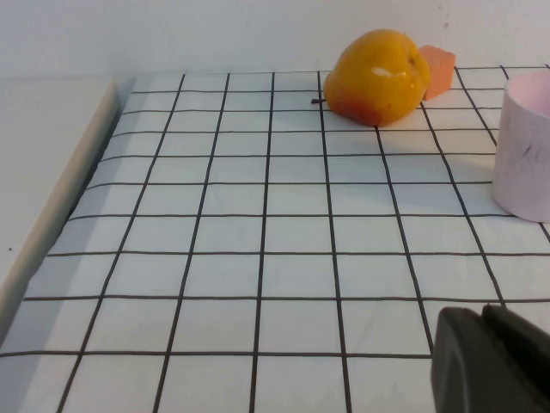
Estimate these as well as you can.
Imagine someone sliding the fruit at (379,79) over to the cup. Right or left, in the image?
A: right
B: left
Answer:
A
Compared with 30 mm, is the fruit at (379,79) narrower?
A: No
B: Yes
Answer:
A
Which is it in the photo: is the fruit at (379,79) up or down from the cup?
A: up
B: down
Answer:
A
